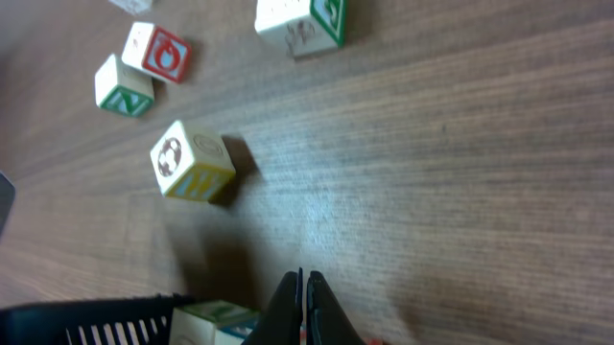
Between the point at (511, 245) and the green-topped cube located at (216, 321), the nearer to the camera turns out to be the point at (511, 245).
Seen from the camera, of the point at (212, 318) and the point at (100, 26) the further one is the point at (100, 26).
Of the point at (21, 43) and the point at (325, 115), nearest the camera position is the point at (325, 115).
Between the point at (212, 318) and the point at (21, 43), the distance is 25.5 inches.
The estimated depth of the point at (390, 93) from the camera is 5.2 inches.
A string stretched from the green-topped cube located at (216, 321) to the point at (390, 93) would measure 4.8 inches.
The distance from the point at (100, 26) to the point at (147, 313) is 12.8 inches.
